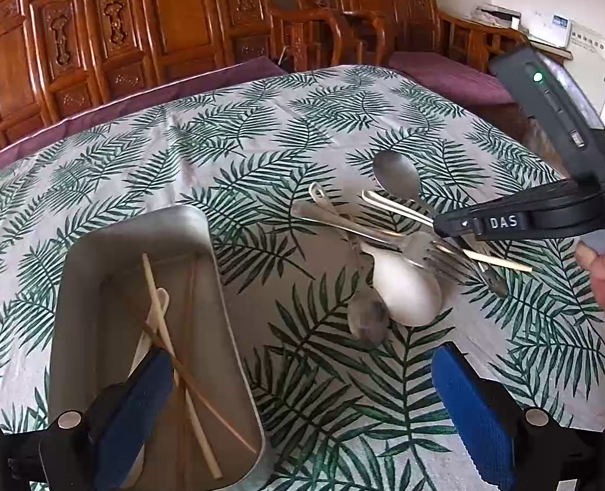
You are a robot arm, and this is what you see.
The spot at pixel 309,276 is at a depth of 11 inches.
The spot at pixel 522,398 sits 7 inches from the camera.
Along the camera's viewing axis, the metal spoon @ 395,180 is 11 inches out.
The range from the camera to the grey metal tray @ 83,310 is 9 inches.
